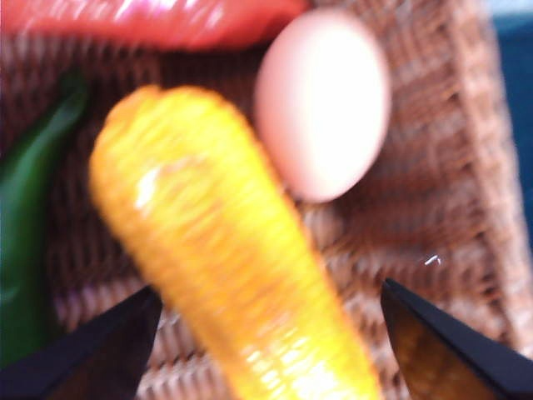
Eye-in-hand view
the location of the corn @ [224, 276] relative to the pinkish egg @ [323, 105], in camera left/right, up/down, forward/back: 1.1 inches left, 2.0 inches down and 0.6 inches back
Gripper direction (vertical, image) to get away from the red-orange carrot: down.
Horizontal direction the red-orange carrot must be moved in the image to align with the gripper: right.
